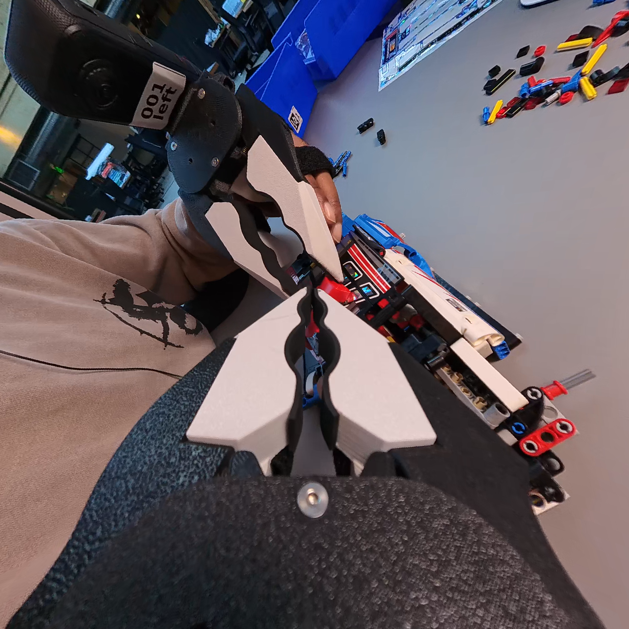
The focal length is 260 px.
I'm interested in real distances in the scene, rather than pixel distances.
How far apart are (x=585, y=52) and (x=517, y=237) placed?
16.5cm

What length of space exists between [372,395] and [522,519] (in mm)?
37

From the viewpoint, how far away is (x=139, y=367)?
267mm

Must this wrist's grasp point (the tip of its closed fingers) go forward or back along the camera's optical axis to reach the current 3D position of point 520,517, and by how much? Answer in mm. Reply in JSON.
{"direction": "back", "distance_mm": 102}

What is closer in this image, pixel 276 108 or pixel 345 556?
pixel 345 556

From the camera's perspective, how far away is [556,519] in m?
0.125

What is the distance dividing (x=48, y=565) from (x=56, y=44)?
10.51 inches

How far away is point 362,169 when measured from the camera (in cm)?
34.6

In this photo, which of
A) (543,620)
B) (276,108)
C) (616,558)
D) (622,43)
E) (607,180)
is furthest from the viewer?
(276,108)

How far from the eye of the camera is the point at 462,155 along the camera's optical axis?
0.250 metres

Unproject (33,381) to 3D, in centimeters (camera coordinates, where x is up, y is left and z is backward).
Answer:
(-5.1, 21.5, -20.2)

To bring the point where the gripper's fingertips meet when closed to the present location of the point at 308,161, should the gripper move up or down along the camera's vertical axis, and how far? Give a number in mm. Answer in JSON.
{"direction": "up", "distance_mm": 94}

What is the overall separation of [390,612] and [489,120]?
1.097ft

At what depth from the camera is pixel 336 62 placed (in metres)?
0.511

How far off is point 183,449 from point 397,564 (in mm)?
49

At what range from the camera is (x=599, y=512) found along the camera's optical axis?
0.118 m

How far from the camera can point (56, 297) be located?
0.258 metres

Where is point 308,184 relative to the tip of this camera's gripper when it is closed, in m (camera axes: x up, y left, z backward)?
(0.066, 0.004, -0.010)

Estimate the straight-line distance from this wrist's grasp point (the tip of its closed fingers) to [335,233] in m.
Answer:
0.071

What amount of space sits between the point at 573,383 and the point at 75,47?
26.9 cm

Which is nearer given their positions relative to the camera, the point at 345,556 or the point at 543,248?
the point at 345,556

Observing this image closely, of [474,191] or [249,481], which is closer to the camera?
[249,481]

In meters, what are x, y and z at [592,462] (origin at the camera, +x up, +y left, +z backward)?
(-0.070, -0.132, -0.125)

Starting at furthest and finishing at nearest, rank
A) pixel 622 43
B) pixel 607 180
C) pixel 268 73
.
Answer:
pixel 268 73, pixel 622 43, pixel 607 180

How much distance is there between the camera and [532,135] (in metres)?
0.212

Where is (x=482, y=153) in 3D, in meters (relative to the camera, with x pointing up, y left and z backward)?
(0.144, -0.150, -0.236)

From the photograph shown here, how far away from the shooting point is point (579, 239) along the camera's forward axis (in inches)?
6.45
